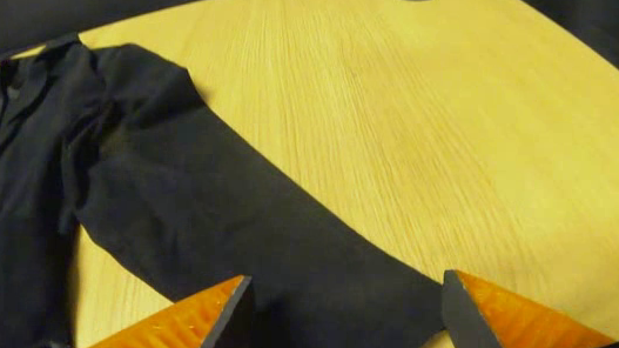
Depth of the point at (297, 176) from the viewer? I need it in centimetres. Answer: approx. 24.2 centimeters
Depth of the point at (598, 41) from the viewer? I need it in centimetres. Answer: approx. 59.9 centimeters
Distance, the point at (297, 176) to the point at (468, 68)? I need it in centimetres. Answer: approx. 18.8 centimeters
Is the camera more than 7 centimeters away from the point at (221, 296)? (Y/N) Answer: Y
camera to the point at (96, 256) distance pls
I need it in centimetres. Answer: approx. 21.5 centimeters
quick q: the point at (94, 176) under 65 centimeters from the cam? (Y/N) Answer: Y
